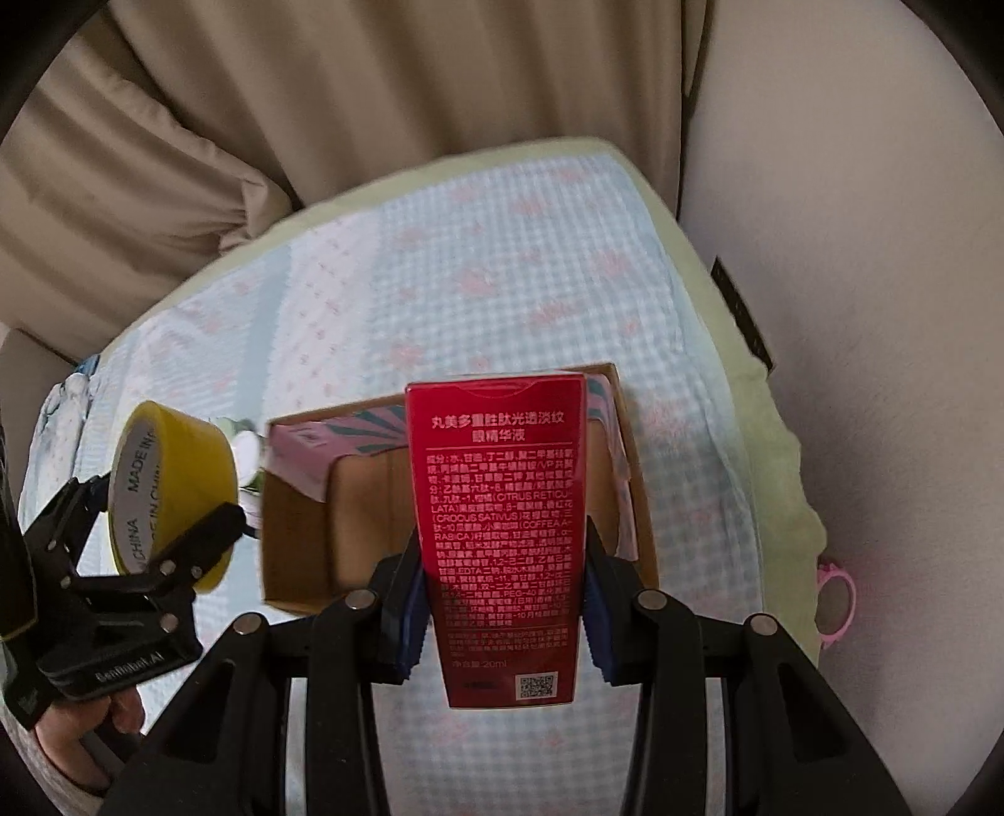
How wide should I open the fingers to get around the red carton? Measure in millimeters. 40 mm
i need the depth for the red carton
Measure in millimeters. 87 mm
